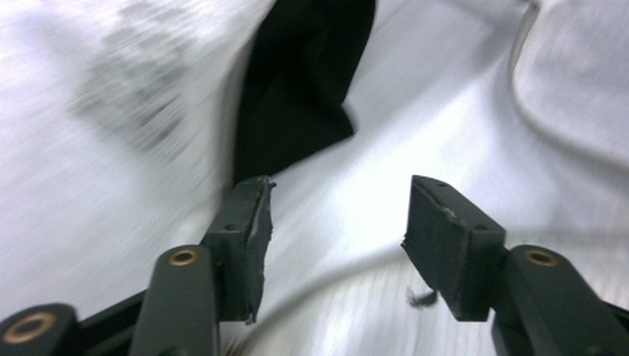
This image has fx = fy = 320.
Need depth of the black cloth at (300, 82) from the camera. Its depth is about 17.8cm.
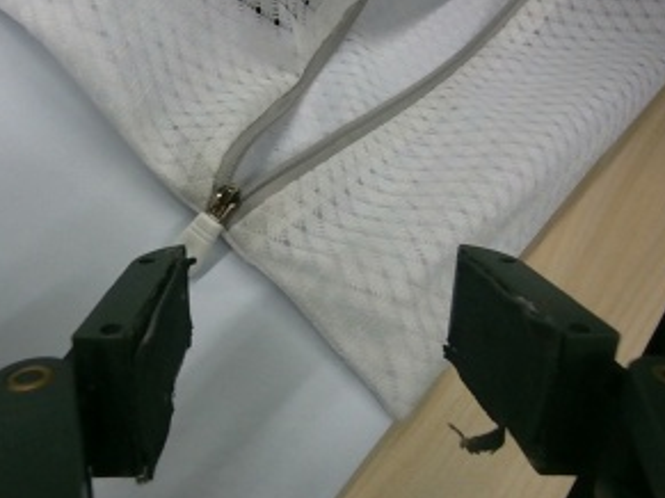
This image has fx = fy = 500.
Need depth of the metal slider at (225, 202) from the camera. Its depth is about 14.3cm.
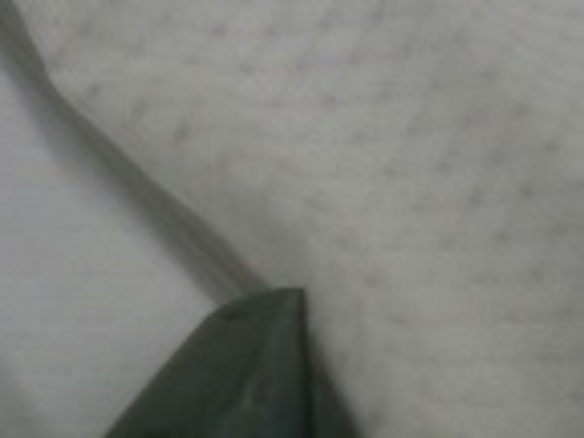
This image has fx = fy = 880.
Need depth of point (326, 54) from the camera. Its depth is about 13.5cm.
